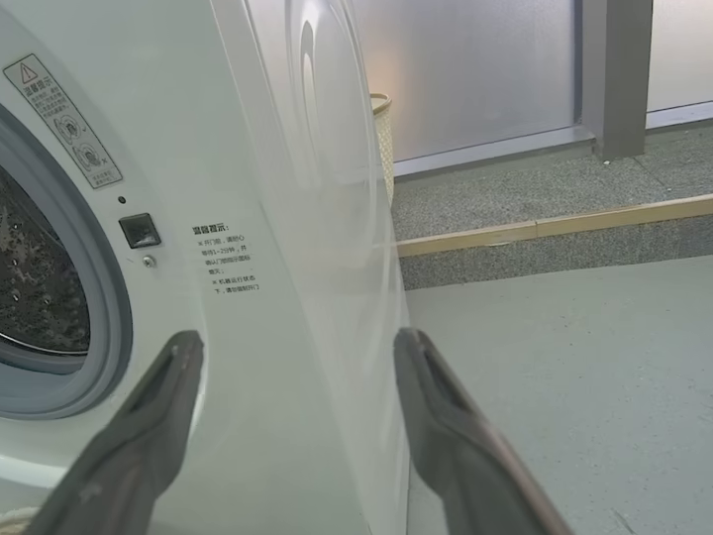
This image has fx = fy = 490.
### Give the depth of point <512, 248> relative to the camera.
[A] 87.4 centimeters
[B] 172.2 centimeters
A

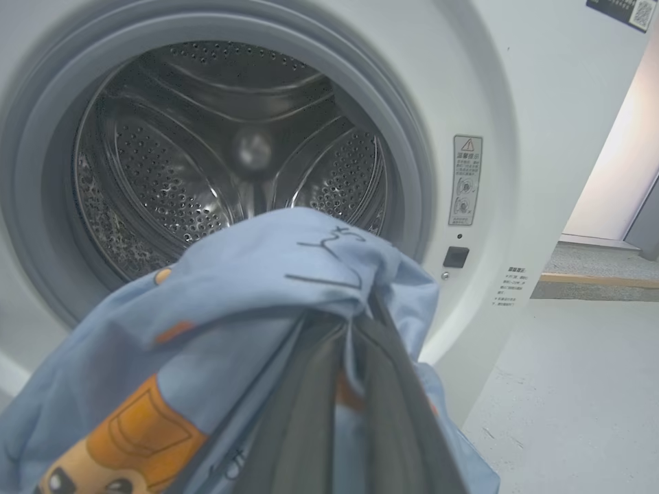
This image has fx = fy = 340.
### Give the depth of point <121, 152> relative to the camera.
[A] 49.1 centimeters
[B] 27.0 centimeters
A

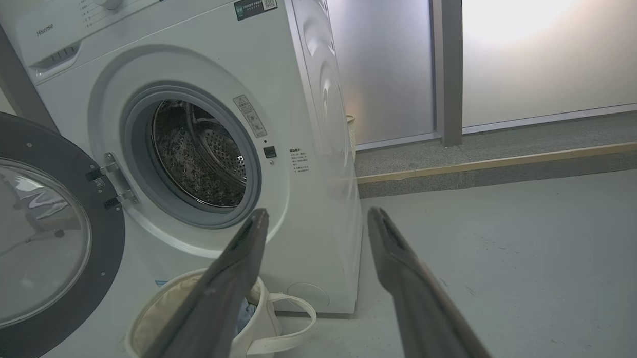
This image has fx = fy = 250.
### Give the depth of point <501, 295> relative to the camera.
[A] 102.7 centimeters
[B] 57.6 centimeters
B

